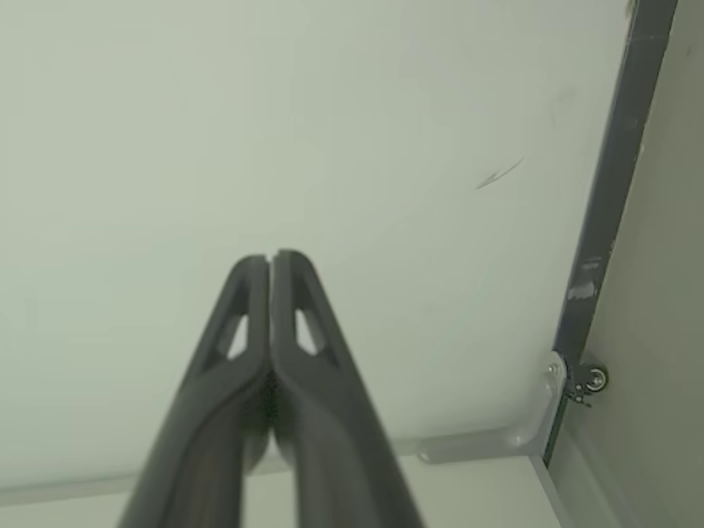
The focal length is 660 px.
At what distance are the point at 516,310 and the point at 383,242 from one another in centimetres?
24.4

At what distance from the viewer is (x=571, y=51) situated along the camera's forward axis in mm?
729

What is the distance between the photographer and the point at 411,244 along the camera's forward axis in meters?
0.852

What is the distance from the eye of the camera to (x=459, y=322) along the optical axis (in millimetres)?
958

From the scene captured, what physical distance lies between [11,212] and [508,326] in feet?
2.239

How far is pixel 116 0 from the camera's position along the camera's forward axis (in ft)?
1.917

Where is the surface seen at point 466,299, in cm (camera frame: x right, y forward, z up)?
(15.2, 93.3, -4.7)

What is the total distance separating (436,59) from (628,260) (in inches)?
14.81

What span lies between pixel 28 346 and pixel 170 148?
0.350m

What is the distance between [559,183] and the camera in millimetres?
838

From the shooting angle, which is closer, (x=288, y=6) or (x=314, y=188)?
(x=288, y=6)

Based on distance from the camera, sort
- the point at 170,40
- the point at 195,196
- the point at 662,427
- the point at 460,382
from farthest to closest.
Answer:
the point at 460,382
the point at 662,427
the point at 195,196
the point at 170,40

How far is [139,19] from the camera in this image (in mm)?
600

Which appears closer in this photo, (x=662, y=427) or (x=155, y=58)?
(x=155, y=58)

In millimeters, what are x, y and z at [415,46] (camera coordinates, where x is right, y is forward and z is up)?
(64, 686, 223)

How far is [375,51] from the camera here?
0.680 m

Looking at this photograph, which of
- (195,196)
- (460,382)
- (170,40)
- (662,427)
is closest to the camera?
(170,40)

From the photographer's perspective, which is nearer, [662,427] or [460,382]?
[662,427]

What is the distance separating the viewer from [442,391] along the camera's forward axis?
1.047 metres

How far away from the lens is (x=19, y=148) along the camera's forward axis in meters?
0.649

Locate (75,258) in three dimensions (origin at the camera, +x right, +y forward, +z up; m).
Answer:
(-0.331, 0.750, 0.007)

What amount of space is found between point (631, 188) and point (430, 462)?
1.629ft

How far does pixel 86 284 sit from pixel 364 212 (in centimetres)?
35.5
